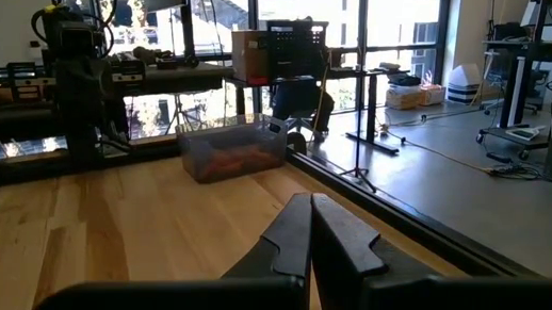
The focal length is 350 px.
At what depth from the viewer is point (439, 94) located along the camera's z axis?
5.035 metres

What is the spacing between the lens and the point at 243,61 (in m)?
2.522

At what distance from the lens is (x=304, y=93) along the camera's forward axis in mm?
3071

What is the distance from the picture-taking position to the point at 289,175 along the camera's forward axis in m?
0.637

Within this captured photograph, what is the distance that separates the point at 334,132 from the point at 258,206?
3444mm

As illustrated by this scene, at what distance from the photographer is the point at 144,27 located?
125.52 inches

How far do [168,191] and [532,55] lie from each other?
3.657 m

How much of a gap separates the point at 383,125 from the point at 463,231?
7.020ft

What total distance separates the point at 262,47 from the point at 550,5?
93.18 inches

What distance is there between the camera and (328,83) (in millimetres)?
3403

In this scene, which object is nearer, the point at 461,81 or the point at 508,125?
the point at 508,125

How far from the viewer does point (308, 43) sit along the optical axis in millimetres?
2567

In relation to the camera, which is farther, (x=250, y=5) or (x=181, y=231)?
(x=250, y=5)

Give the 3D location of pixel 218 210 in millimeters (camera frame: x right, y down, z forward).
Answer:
(-84, 82, 515)

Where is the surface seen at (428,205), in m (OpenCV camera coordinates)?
(1.048, 0.343, 2.354)

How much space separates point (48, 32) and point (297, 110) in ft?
8.761

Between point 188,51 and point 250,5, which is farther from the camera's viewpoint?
point 250,5

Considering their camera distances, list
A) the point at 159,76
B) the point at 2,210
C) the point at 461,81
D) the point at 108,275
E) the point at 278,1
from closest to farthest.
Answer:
1. the point at 108,275
2. the point at 2,210
3. the point at 159,76
4. the point at 278,1
5. the point at 461,81

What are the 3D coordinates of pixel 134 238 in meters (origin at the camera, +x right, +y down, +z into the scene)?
(-0.183, 0.108, 0.452)

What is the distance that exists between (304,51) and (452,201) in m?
1.506

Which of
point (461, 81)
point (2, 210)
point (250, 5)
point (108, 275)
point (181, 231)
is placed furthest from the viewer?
point (461, 81)

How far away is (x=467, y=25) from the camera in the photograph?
4928 millimetres

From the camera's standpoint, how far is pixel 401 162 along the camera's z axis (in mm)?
3105
